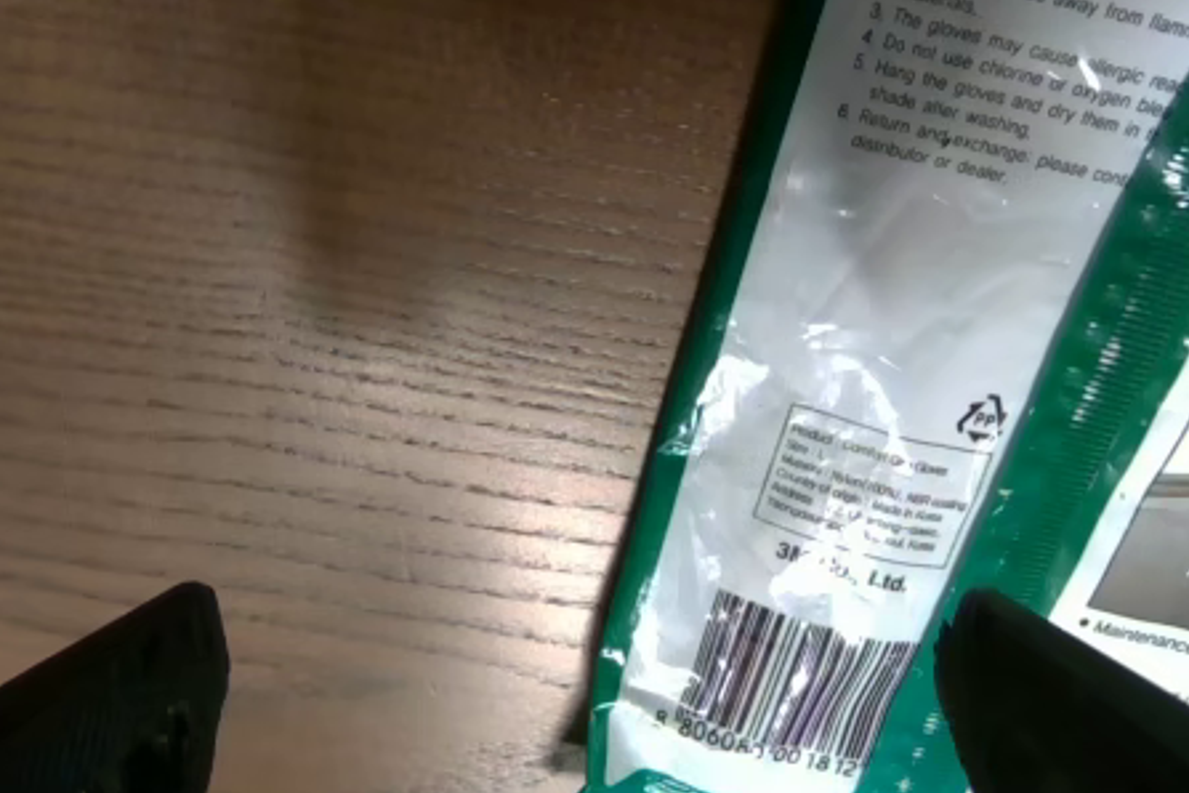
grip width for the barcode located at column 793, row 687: 3.5 centimeters.
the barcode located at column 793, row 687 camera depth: 15.2 centimeters.
